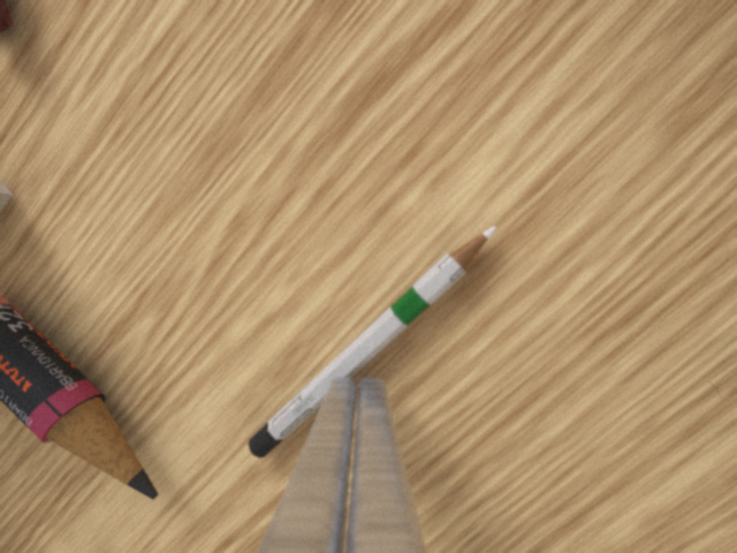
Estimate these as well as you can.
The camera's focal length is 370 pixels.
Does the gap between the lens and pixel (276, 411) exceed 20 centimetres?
No
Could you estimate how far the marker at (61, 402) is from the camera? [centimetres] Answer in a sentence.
Along the camera's viewing axis, the marker at (61, 402) is 11.1 centimetres out.
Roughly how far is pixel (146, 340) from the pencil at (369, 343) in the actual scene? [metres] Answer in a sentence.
The distance separating pixel (146, 340) and the pencil at (369, 343) is roughly 0.076 metres.
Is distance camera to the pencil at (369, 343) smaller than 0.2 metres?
Yes
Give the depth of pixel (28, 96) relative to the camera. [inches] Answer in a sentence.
The camera sees pixel (28, 96) at a depth of 4.8 inches.
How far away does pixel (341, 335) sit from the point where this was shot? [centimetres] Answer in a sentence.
The distance between the lens and pixel (341, 335) is 11.1 centimetres.
